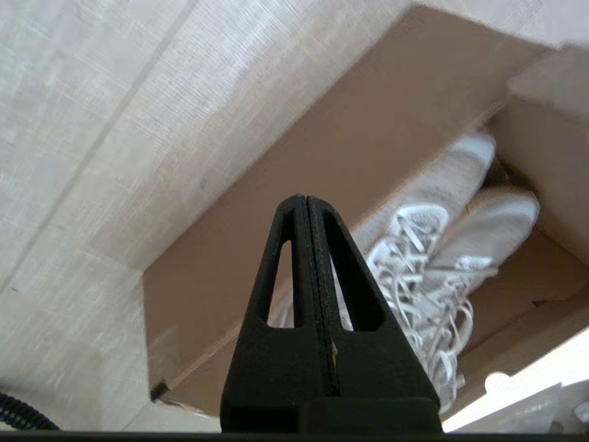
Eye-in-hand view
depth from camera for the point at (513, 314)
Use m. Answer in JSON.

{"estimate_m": 0.418}

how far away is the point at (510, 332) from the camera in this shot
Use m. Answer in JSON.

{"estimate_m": 0.415}

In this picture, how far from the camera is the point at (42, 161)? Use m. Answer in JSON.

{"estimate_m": 0.266}

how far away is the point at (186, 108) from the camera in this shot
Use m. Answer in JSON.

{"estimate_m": 0.285}

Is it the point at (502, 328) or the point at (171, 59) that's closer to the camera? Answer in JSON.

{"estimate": "point at (171, 59)"}

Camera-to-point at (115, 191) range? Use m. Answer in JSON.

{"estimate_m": 0.300}

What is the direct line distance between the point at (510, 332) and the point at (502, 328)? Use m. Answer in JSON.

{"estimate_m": 0.008}

